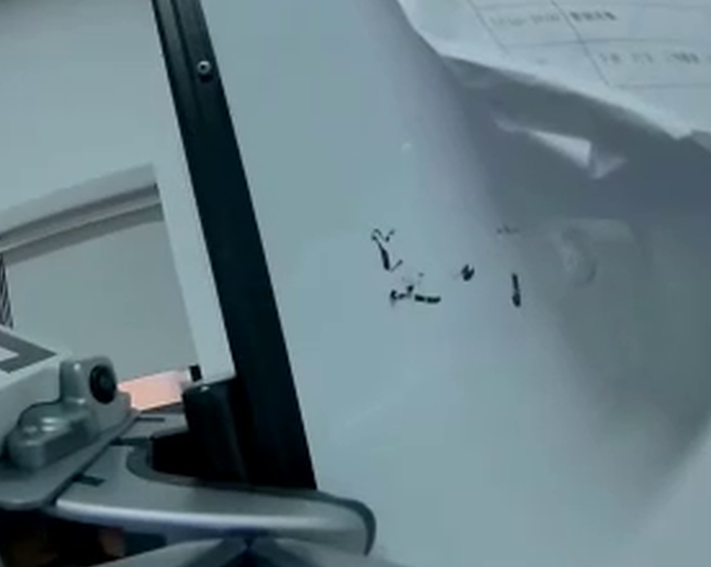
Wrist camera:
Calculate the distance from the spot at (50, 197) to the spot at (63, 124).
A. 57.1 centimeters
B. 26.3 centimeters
B.
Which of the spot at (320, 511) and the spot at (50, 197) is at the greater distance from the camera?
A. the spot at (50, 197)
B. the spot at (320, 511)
A.
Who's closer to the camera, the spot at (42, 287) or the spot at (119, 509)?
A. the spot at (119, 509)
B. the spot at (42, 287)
A.
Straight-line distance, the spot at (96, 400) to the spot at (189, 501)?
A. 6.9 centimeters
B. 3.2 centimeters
A.
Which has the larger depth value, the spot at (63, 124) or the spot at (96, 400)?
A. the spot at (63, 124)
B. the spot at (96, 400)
A.
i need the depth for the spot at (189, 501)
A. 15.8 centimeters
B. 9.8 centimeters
B.
